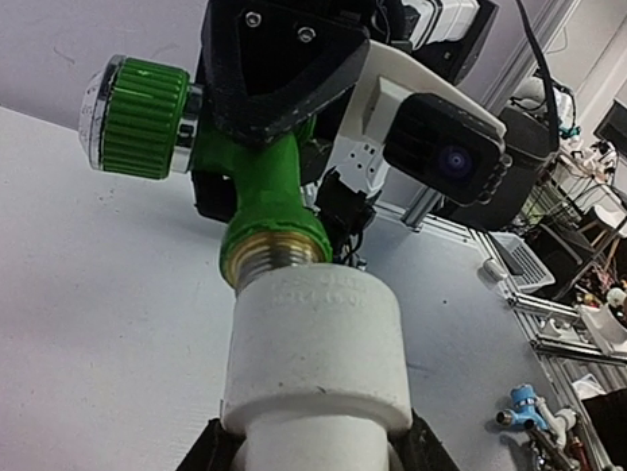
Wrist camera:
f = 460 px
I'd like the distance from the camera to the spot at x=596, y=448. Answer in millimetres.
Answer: approx. 668 mm
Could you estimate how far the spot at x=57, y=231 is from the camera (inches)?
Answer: approx. 21 in
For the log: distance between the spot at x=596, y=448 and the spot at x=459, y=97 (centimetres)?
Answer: approx. 79 cm
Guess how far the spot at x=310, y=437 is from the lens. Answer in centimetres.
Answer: approx. 7 cm
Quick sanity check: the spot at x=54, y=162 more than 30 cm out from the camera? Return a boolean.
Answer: true
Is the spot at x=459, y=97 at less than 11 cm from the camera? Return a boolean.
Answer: false
